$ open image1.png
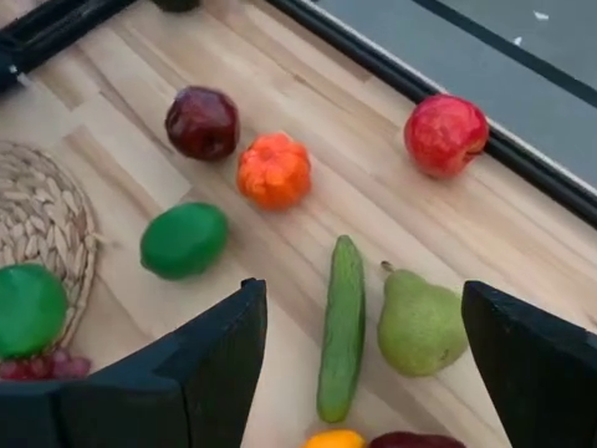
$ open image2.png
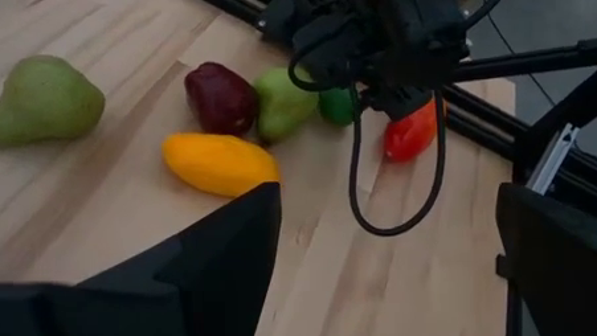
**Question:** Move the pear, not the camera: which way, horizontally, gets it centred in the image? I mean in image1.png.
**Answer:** Left.

